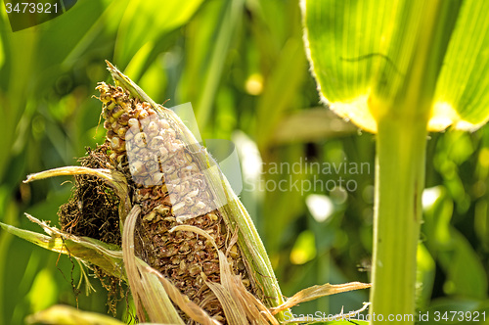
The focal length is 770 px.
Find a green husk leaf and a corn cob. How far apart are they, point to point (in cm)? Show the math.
Green husk leaf: at (222, 201), depth ≈ 43.3 cm
Corn cob: at (167, 198), depth ≈ 41.7 cm
Offset in the image plane ≈ 2.9 cm
Depth offset = 43.3 - 41.7 = 1.6 cm
Straight-line distance = √(offset in the image plane² + depth offset²) = √(2.9² + 1.6²) = 3.3 cm
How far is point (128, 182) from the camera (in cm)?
42.2
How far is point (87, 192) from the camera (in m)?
0.449
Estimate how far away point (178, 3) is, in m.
0.642
